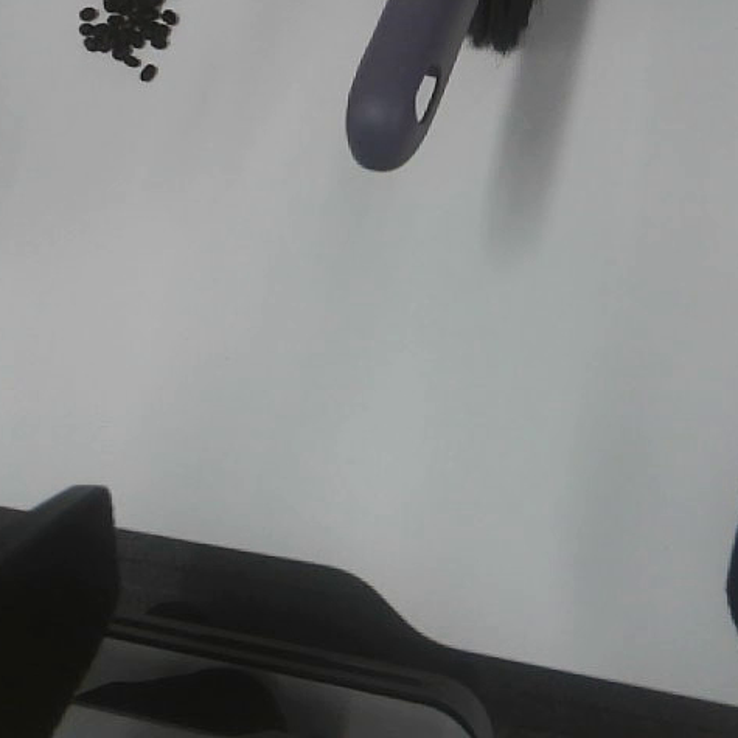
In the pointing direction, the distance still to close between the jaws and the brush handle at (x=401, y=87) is 17.6 cm.
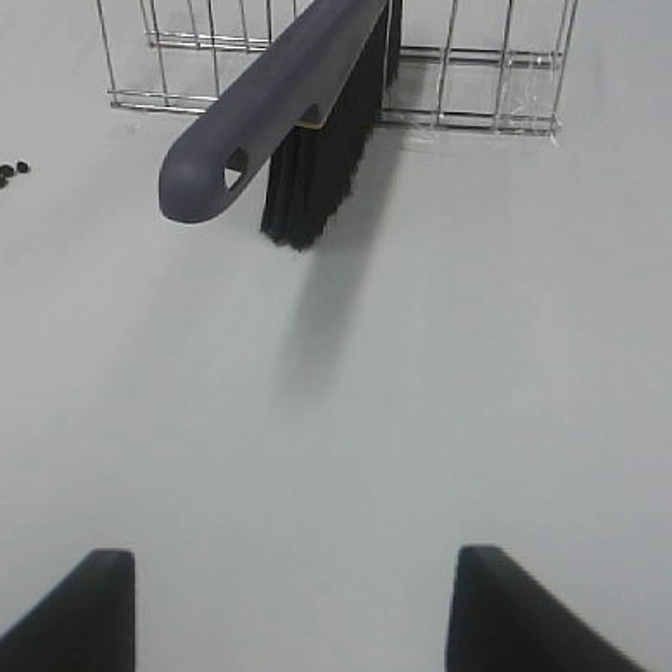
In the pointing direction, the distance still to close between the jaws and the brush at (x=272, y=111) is 27.3 cm.
